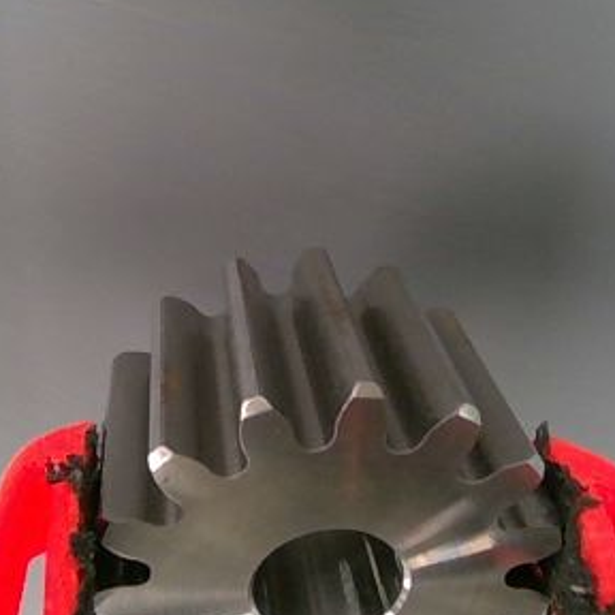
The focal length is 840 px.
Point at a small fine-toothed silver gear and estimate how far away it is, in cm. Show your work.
Pixel: (323, 472)
Edge pixels: (102, 487), (544, 501)
Span in the image = √((544 − 102)² + (501 − 487)²) = 442 px
Physical span ≈ 4.4 cm
Distance from the camera = focal length × physical span ÷ span in the image = 840 × 4.4 ÷ 442 = 8.4 cm
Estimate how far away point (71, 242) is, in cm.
15.0
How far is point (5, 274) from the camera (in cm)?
15.4
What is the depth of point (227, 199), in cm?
14.5
